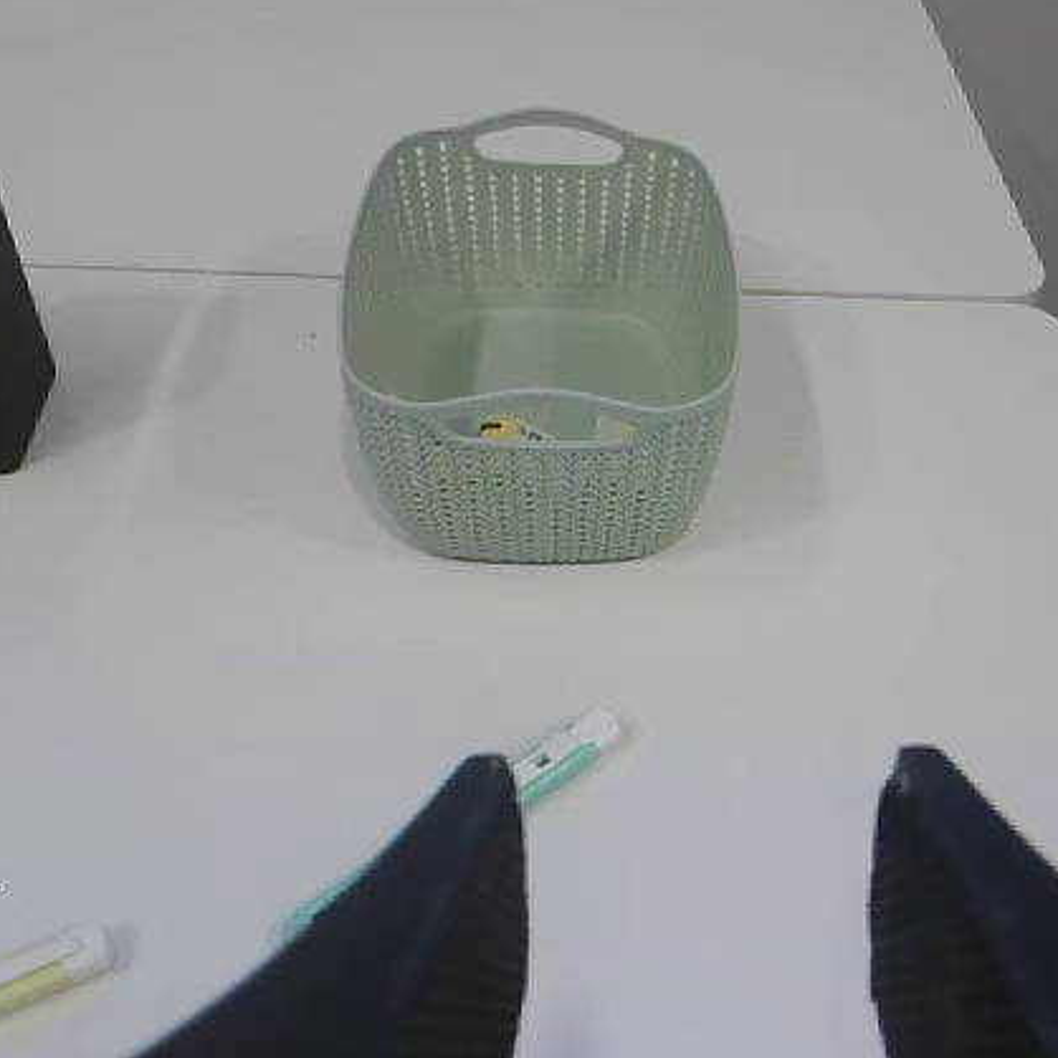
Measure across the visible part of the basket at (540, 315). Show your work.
True size ≈ 15.7 cm
Edges: (342, 336), (735, 336)
Size in the image = 735 - 342 = 393 px
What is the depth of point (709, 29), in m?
0.901
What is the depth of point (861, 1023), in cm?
37.9
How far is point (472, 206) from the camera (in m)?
0.595
